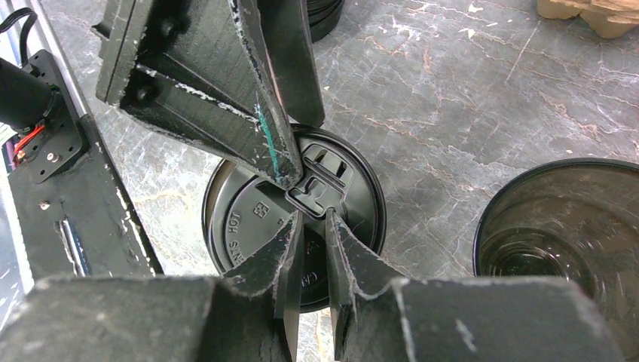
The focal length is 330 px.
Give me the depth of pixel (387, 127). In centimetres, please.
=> 26.5 centimetres
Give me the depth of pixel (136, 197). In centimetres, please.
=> 31.6 centimetres
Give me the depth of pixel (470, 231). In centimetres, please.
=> 22.3 centimetres
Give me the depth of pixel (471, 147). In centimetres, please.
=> 24.1 centimetres
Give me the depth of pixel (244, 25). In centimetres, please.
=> 10.8 centimetres
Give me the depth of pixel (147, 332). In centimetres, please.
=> 3.0 centimetres
